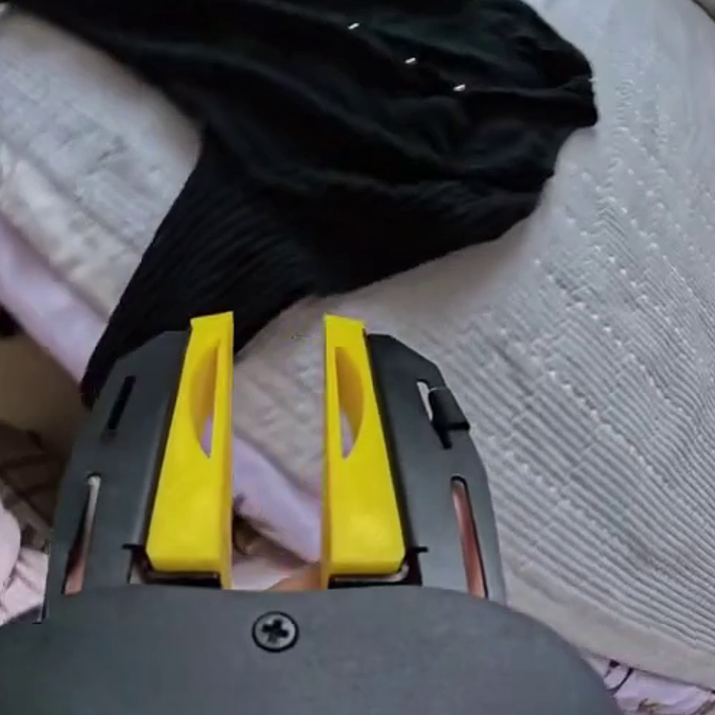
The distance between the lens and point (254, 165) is 0.22 m.
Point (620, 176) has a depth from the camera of 0.33 m.
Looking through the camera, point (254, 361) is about 0.22 m away.
